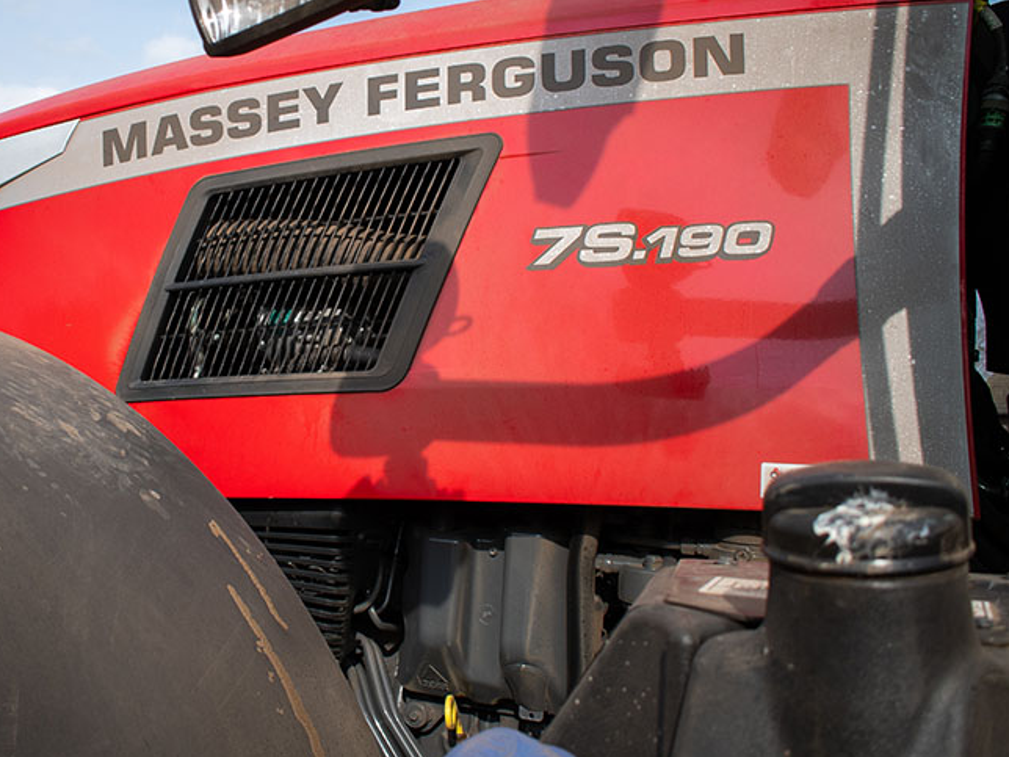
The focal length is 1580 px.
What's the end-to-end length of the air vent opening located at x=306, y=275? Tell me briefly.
Estimated 0.56 m.
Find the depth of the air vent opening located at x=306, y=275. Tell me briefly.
Roughly 1.96 m.
